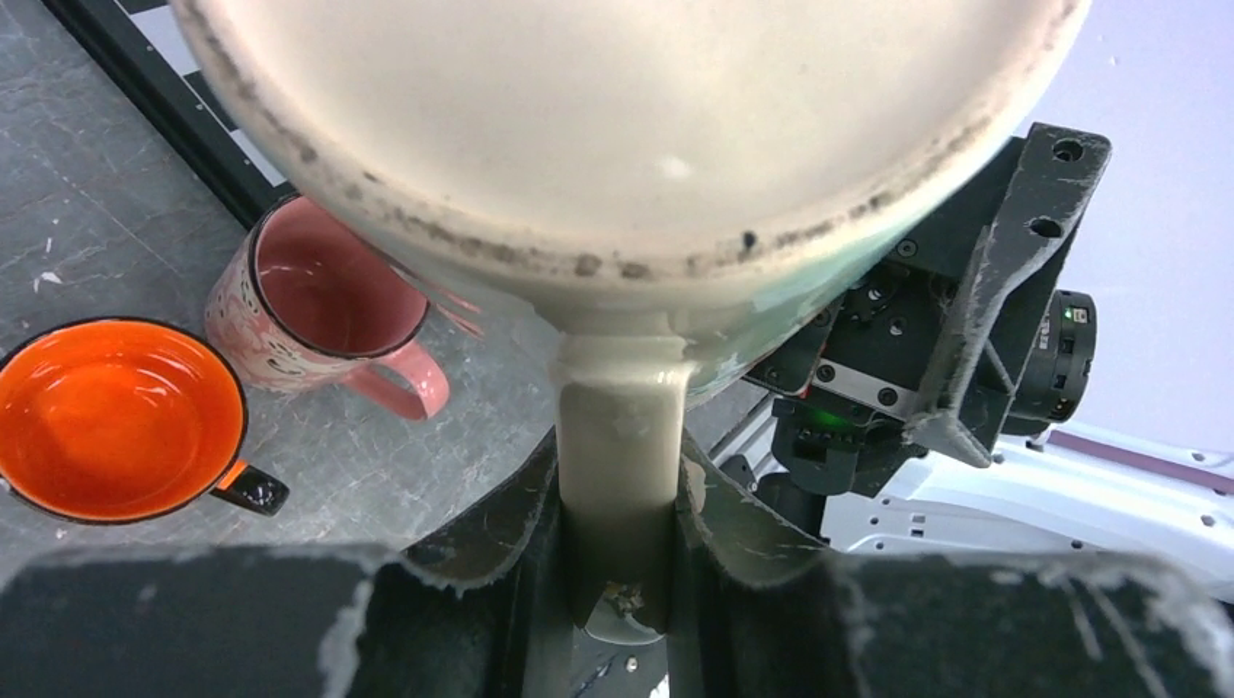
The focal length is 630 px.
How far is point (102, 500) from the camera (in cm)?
28.7
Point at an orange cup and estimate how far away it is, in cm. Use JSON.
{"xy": [121, 393], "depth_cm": 31.7}
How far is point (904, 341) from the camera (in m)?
0.208
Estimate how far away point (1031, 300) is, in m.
0.182
